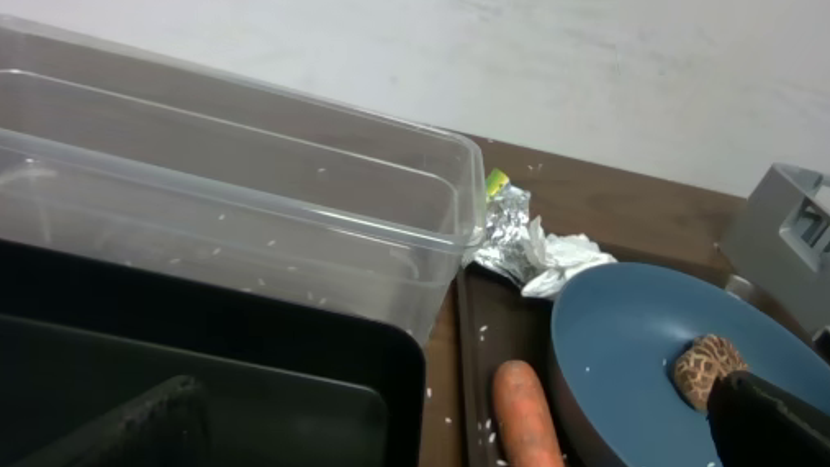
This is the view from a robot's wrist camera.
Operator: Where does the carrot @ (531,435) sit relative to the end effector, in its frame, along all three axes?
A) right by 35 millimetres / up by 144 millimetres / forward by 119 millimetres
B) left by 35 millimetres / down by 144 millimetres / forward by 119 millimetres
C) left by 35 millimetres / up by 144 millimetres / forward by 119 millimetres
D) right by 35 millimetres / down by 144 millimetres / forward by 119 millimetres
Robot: D) right by 35 millimetres / down by 144 millimetres / forward by 119 millimetres
